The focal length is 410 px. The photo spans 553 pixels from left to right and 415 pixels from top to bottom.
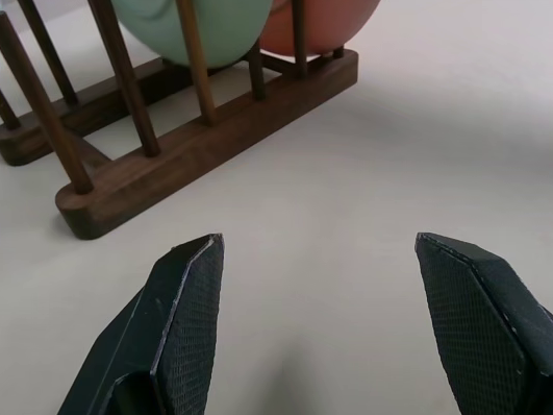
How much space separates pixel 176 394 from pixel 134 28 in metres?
0.23

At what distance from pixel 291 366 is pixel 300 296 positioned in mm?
27

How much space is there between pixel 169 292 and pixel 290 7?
0.23 metres

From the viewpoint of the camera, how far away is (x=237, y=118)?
23.2 centimetres

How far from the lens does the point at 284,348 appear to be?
13.4 cm

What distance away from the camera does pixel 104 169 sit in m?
0.20

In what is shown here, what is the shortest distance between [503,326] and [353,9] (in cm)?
22.5

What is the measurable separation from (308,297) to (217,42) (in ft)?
0.45

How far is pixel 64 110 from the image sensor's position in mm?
258

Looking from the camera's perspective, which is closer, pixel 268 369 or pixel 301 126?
pixel 268 369

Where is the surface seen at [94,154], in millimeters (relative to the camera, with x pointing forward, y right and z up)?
(232, -102, 29)

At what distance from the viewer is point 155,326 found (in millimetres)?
66

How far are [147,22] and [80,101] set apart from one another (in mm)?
73

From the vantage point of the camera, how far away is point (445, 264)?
8.8cm

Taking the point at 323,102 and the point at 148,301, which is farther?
the point at 323,102

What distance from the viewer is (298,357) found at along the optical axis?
131mm

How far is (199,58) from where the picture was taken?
0.678ft

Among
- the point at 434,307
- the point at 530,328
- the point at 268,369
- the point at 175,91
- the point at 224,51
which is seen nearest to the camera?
the point at 530,328

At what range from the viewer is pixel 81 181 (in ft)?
0.61

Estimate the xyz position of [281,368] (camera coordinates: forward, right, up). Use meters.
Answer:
(0.128, 0.002, -0.051)

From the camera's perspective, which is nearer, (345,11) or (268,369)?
(268,369)

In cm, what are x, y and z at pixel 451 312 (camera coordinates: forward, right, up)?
(8.4, 3.6, -2.2)

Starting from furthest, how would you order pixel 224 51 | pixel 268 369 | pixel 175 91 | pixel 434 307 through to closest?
pixel 175 91 → pixel 224 51 → pixel 268 369 → pixel 434 307
